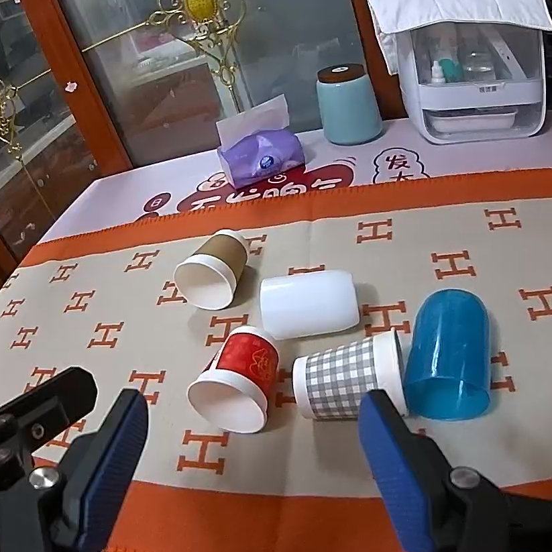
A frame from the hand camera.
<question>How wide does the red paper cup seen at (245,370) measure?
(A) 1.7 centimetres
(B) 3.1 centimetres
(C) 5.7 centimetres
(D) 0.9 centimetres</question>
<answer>C</answer>
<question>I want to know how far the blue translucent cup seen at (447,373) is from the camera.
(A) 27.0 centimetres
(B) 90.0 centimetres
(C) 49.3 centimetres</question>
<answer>A</answer>
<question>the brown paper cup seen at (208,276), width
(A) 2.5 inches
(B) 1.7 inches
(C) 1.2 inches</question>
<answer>A</answer>
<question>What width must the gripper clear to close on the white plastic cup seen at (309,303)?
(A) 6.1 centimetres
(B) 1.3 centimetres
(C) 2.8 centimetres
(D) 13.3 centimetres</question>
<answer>A</answer>
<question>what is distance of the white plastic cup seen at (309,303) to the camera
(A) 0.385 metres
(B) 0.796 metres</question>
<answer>A</answer>
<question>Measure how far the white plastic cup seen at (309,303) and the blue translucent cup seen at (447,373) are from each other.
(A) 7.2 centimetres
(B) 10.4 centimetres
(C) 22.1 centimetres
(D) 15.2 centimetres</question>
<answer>D</answer>
